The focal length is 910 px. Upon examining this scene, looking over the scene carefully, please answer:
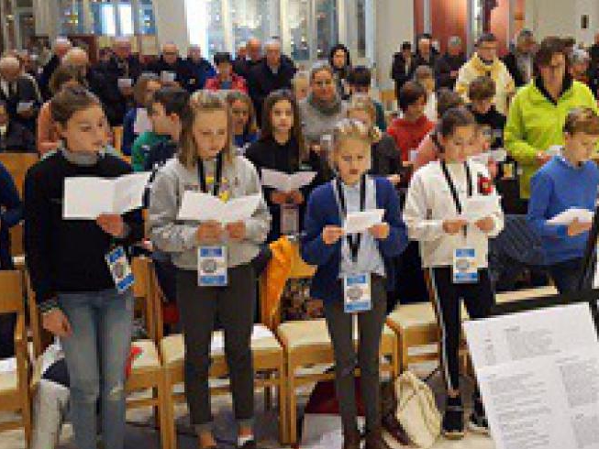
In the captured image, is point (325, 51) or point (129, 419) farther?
point (325, 51)

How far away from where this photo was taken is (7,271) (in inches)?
153

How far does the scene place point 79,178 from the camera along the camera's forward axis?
3.36 meters

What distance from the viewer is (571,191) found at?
4.26 m

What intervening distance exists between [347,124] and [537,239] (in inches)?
44.3

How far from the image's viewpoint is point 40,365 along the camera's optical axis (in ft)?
13.0

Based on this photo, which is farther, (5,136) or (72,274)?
(5,136)

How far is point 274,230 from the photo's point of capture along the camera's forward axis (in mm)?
4854

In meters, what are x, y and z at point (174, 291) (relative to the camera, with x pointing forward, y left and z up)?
(4.33, 0.57, -0.31)

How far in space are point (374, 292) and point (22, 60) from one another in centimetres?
811

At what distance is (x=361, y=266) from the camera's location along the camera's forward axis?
3800mm

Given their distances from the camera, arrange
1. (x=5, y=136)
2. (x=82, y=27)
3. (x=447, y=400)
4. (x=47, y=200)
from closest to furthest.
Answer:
(x=47, y=200), (x=447, y=400), (x=5, y=136), (x=82, y=27)

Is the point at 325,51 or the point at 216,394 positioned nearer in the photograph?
the point at 216,394

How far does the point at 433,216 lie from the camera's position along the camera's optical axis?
13.2 ft

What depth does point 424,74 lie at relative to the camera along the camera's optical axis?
8.15 metres

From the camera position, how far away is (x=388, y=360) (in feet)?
16.0

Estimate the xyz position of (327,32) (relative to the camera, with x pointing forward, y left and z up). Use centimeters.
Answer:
(1881, -57, 395)

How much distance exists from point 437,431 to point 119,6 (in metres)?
14.2

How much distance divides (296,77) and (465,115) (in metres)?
3.56

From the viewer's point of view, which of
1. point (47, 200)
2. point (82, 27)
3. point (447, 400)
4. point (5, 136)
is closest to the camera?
point (47, 200)

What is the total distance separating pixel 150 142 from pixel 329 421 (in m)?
2.37

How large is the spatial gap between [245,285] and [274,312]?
49 cm

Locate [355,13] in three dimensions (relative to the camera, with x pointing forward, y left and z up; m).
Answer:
(18.46, -1.14, 4.28)
